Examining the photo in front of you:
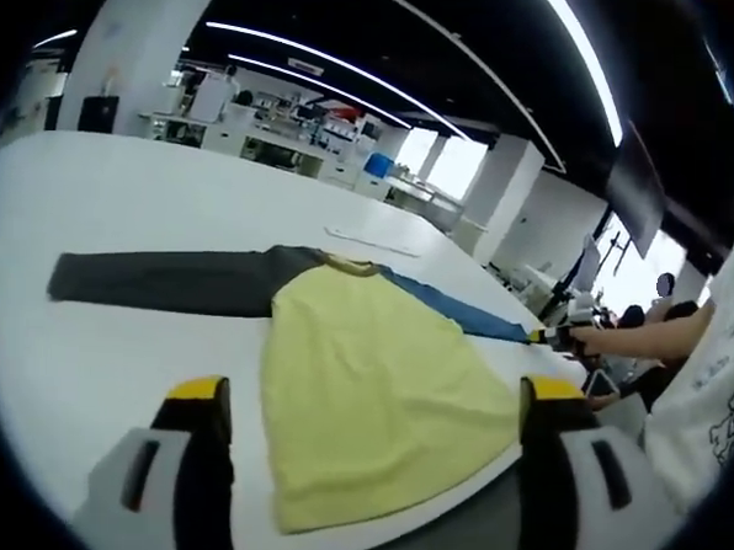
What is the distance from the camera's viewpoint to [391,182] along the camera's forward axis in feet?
9.140

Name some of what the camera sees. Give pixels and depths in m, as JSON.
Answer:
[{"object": "yellow garment", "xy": [375, 407], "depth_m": 0.246}]

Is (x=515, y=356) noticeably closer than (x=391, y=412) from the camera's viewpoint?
No

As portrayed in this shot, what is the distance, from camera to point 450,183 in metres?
5.637

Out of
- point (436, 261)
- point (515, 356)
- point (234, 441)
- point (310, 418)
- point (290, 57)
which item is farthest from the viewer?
point (290, 57)

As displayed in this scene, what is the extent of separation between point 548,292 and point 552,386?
2384mm

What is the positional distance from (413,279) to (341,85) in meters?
6.736

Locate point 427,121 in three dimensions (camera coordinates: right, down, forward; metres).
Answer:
(1.545, -3.940, 5.677)

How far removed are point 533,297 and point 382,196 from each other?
1938 mm

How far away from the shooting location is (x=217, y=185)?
58.2 cm

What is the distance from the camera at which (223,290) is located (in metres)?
0.290

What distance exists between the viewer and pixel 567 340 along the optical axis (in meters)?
0.461

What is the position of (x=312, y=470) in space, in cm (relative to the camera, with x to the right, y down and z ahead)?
(-4.5, 15.6, 16.0)

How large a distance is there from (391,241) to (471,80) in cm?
388.4

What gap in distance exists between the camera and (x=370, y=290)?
452 mm

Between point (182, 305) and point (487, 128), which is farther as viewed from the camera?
point (487, 128)

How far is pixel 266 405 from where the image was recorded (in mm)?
198

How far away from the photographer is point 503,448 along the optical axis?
24.4 cm
